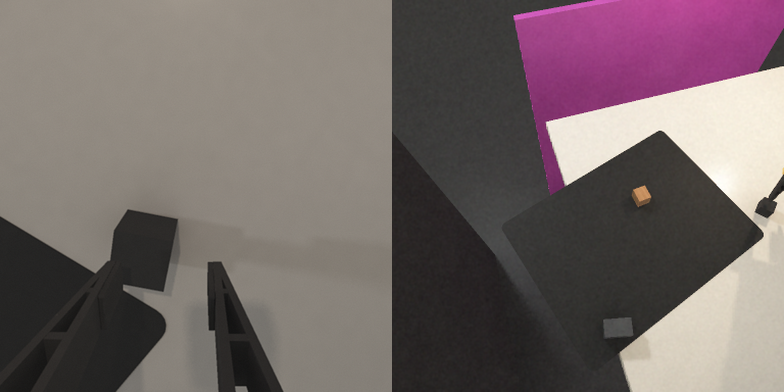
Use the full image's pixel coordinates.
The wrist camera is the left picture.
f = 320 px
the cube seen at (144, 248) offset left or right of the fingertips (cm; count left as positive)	1
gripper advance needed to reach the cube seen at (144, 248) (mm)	16
